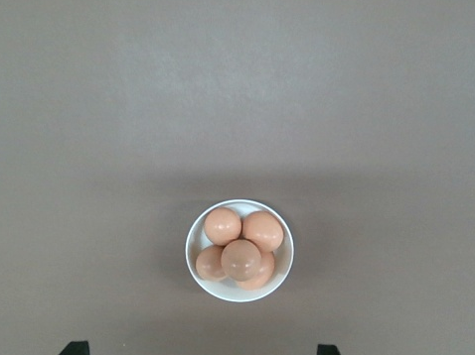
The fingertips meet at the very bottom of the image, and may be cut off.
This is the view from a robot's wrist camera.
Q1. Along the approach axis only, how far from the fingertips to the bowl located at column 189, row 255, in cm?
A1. 26.4 centimetres from the fingertips.

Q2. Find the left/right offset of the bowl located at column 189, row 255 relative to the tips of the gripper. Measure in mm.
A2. About 34 millimetres left.

